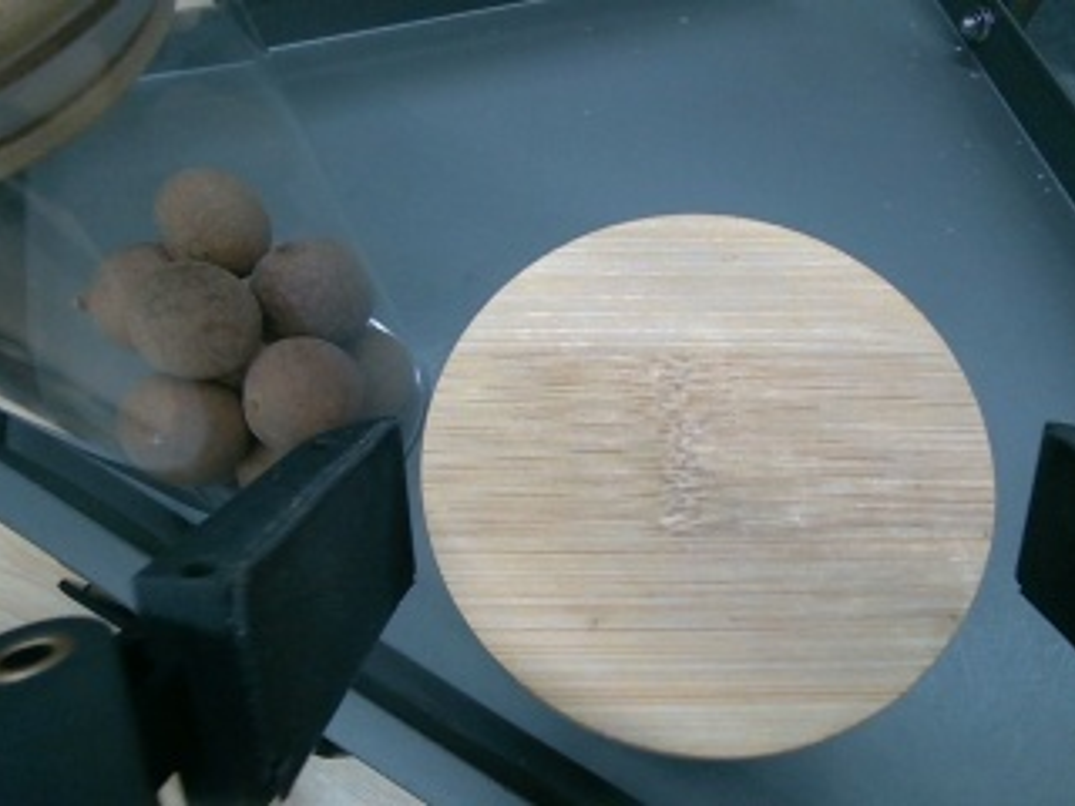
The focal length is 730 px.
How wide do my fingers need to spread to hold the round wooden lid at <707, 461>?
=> 66 millimeters
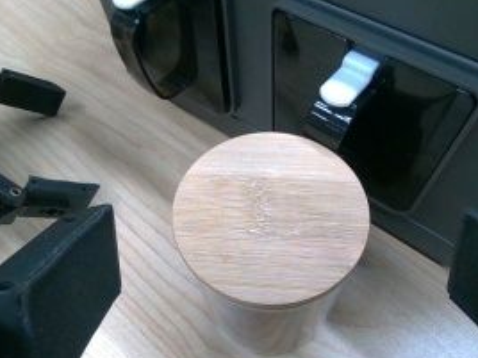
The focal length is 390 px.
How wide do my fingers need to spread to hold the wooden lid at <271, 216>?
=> 66 millimeters
